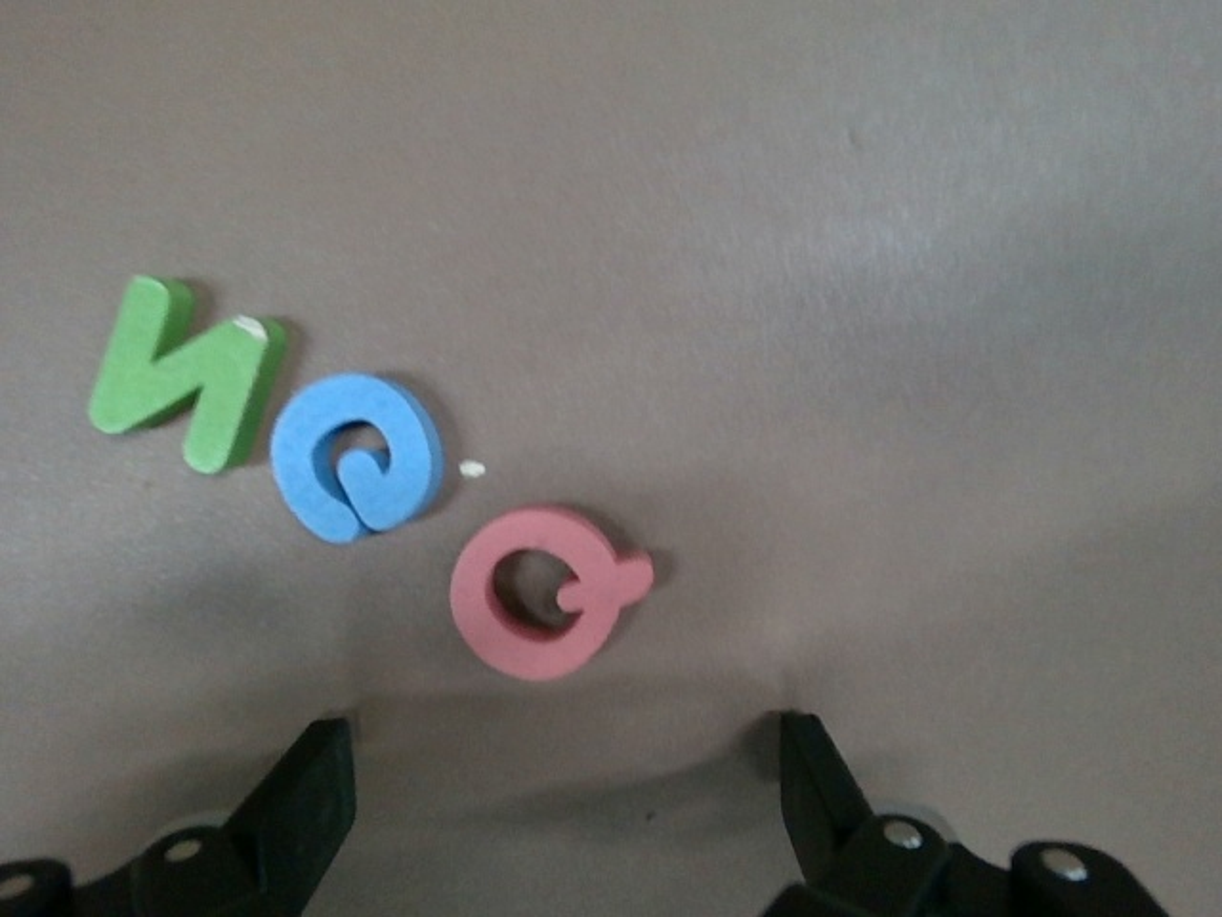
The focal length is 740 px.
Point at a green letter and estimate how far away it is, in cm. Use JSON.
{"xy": [159, 371], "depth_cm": 14.1}
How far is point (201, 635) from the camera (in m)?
0.153
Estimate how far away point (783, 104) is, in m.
0.138
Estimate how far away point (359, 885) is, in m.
0.155
